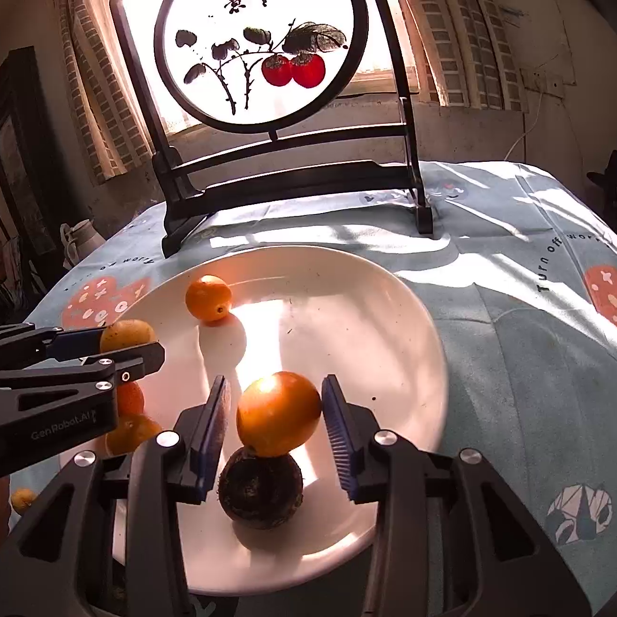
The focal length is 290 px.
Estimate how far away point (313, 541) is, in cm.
9.5
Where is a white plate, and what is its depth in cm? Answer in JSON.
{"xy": [312, 311], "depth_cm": 22.2}
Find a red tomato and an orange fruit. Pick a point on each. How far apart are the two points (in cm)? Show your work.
Red tomato: pixel (309, 69), depth ≈ 24.6 cm
Orange fruit: pixel (280, 407), depth ≈ 10.1 cm
Difference across the image ≈ 30.8 cm
Depth difference = 24.6 - 10.1 = 14.5 cm
Distance = sqrt(difference across the image^2 + depth difference^2) = sqrt(30.8^2 + 14.5^2) = 34.0 cm
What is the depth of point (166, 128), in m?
0.920
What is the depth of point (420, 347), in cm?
14.8
